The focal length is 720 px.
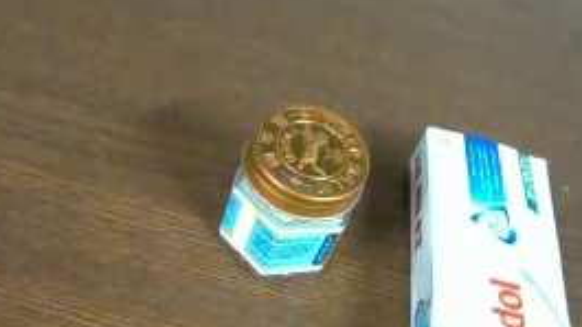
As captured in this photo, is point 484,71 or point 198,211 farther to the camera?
point 484,71

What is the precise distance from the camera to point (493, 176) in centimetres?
27.4

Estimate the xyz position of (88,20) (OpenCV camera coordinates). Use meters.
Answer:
(-0.091, -0.064, 0.314)

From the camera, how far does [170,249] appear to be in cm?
25.2

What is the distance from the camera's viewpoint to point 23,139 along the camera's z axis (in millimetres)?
266

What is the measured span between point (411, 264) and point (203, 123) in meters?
0.100

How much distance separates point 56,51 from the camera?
297 millimetres

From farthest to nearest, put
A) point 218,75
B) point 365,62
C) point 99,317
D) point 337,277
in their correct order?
point 365,62
point 218,75
point 337,277
point 99,317

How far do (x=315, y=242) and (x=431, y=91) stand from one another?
0.134 metres

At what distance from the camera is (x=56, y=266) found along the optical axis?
0.778ft

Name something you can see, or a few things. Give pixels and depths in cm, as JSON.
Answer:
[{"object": "white Panadol box", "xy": [493, 308], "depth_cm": 23.5}, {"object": "small gold-lidded jar", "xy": [297, 192], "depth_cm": 21.8}]

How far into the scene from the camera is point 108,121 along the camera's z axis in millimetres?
281

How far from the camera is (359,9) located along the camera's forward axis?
36.7 cm

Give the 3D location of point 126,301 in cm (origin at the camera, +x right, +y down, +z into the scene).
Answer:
(-5.5, 4.6, 23.6)

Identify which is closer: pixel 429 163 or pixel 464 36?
pixel 429 163

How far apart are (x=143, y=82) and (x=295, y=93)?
0.067 m

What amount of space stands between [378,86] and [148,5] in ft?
0.375

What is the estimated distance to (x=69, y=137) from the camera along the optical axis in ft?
0.891
